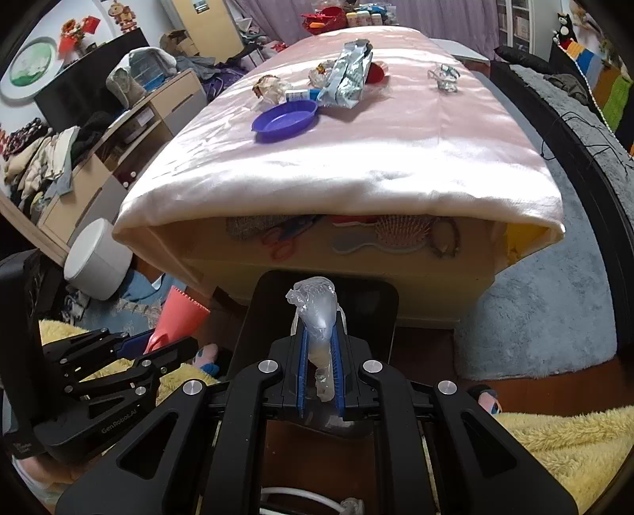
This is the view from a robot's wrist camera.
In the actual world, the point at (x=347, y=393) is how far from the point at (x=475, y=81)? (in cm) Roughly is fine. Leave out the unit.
42
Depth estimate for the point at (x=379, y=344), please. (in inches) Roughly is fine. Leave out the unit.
10
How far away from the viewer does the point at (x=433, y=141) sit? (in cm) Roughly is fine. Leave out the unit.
17
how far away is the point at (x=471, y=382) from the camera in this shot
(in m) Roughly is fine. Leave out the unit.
0.37
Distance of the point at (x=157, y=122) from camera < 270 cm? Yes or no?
yes
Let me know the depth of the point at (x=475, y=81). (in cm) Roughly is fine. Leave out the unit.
23
